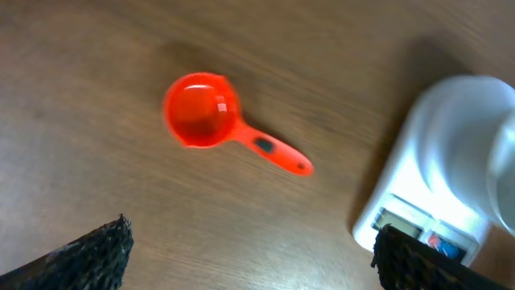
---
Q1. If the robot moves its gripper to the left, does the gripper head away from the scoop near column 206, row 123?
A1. no

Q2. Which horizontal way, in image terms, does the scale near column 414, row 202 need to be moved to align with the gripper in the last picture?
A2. left

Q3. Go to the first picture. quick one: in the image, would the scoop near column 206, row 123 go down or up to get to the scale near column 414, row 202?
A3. down

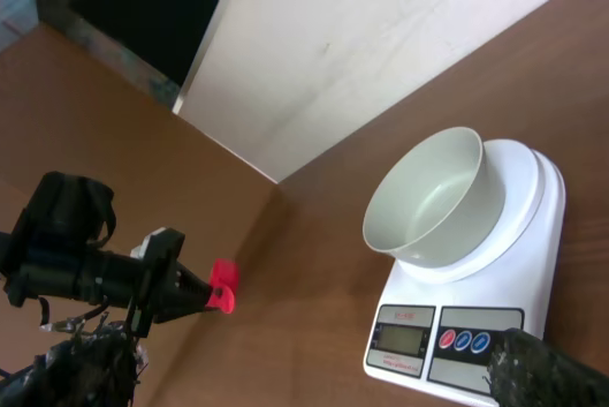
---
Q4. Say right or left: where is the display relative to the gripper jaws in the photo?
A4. right

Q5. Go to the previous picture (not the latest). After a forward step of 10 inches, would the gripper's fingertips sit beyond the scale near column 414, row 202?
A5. yes

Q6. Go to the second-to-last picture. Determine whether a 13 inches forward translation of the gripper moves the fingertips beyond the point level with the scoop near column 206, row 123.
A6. yes

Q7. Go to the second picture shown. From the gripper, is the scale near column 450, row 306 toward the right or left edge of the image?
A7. right

